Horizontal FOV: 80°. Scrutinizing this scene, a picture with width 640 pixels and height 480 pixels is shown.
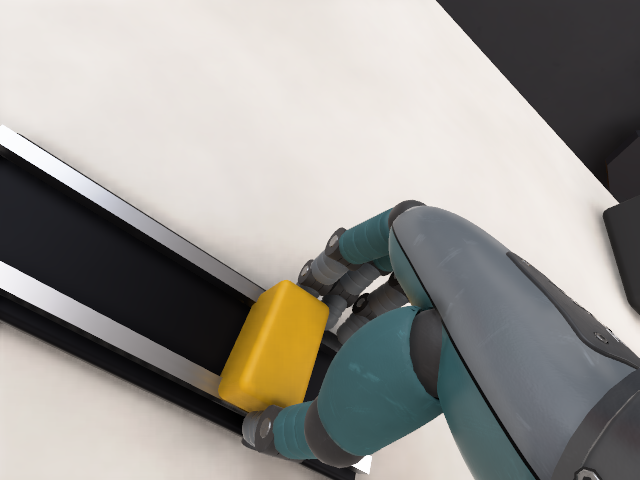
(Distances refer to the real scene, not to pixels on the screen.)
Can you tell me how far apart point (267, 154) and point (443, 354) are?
20.6cm

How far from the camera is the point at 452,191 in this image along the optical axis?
1.326 feet

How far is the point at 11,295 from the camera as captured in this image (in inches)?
5.43

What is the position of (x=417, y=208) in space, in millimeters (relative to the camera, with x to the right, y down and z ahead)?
(34, -11, 133)

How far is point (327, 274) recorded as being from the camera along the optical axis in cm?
18.6

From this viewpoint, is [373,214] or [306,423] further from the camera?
[373,214]

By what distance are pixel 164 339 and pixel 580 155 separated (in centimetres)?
235.2

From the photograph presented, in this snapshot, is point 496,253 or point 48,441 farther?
point 48,441

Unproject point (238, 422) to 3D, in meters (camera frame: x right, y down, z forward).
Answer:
(-0.036, 0.081, 0.171)

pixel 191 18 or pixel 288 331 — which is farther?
pixel 191 18

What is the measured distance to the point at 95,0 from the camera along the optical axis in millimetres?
233

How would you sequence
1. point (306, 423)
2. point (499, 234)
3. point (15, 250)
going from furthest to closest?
point (499, 234), point (15, 250), point (306, 423)

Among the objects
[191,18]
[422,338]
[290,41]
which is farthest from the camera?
[290,41]

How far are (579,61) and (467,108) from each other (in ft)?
5.23

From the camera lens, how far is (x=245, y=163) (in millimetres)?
249

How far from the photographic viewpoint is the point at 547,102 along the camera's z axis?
6.040 ft

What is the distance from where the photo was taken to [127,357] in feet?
0.51

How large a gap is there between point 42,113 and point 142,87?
0.06 meters

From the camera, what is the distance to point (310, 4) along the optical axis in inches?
15.42

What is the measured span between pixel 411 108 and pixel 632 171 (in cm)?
194.0

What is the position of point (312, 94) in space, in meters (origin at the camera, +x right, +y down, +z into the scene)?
(-0.006, -0.124, 0.327)

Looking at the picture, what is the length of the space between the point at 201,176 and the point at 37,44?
0.339 feet

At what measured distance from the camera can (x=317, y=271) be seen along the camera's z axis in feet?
0.61
